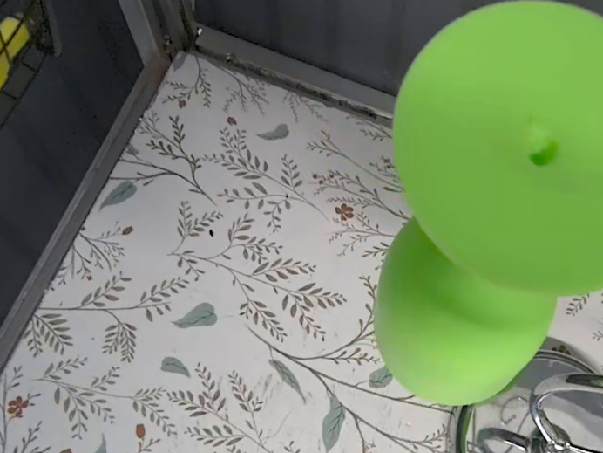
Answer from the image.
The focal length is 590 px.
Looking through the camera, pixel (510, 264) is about 5.1 inches away.
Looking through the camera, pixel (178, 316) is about 18.6 inches away.
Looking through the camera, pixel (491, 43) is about 6.0 inches away.
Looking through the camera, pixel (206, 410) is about 17.3 inches away.
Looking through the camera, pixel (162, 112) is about 21.9 inches away.
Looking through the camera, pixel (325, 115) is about 21.7 inches away.
